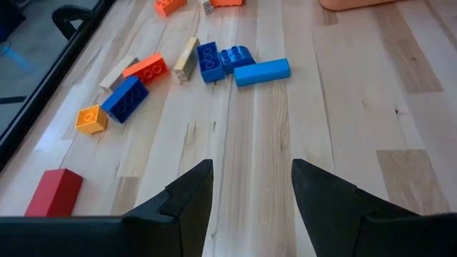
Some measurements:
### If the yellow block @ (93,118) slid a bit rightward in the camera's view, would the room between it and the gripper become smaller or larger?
smaller

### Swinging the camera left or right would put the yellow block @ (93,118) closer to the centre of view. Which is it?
left

